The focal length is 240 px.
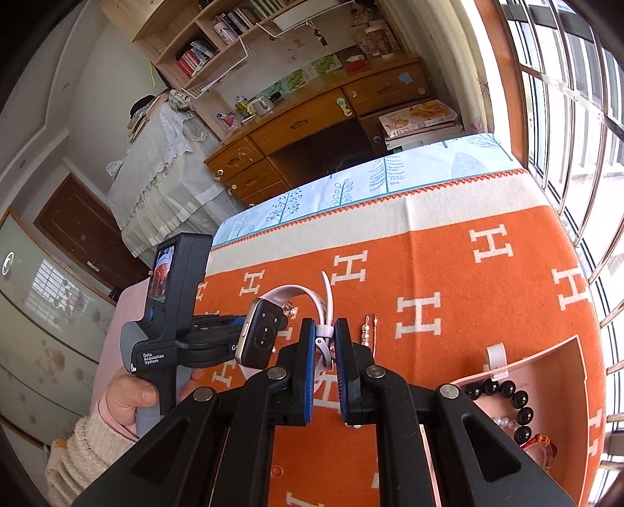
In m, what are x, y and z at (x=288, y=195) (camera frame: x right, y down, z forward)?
(-0.073, -0.155, 0.491)

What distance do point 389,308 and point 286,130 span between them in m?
1.004

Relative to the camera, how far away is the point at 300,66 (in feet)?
3.458

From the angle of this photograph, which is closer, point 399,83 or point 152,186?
point 399,83

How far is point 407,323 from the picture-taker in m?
0.220

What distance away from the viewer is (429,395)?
7.1cm

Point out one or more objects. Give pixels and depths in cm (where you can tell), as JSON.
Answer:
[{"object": "wooden desk", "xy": [312, 129], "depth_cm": 93.1}, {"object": "pink jewelry box", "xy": [562, 359]}, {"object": "smartwatch", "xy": [261, 335], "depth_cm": 13.6}, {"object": "black bead bracelet", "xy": [515, 401]}]

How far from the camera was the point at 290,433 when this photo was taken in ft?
0.692

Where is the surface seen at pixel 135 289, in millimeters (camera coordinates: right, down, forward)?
(-1255, 139, 1243)

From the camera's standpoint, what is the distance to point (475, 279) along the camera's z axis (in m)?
0.203

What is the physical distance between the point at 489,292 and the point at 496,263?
0.034 metres

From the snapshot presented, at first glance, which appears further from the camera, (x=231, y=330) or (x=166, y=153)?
(x=166, y=153)

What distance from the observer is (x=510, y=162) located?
244mm

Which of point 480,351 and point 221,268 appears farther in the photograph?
point 221,268

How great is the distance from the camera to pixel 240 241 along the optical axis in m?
0.481

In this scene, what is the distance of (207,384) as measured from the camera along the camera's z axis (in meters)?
0.310

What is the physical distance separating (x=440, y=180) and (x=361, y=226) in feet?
0.451

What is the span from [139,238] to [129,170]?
2.067 ft
